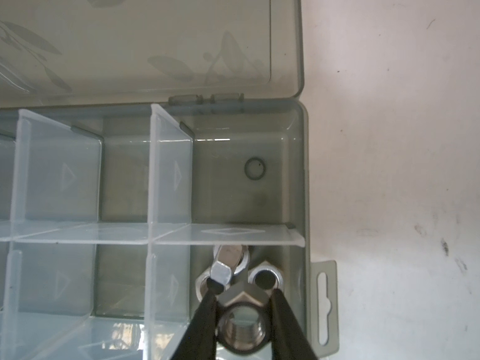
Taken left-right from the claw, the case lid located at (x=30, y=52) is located 185 mm left.
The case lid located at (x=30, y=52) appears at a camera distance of 182 mm.
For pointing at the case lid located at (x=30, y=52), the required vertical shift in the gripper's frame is up.
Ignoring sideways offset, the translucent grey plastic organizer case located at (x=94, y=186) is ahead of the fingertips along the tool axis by 73 mm.
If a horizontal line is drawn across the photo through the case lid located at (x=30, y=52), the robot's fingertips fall below it.
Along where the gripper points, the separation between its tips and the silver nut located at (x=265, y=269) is 35 mm.
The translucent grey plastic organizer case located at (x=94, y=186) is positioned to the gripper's left.
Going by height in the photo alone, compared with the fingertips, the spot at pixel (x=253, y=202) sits higher.
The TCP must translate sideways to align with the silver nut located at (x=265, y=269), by 16 mm right.
